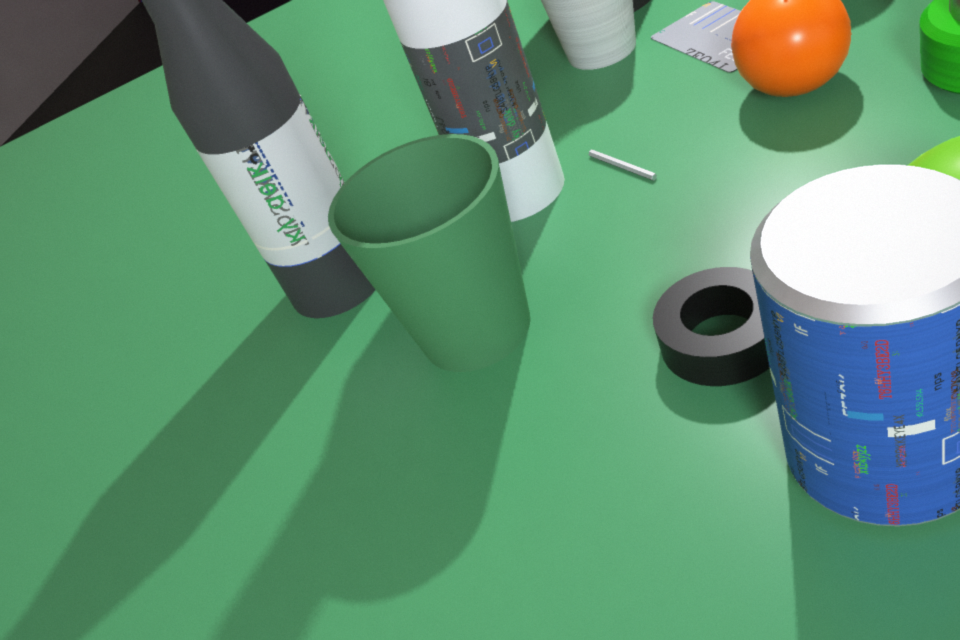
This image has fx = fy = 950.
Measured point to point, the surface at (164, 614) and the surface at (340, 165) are 34.4 cm apart.
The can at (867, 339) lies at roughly 27.7 cm from the camera.
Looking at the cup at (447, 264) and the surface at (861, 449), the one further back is the cup at (447, 264).
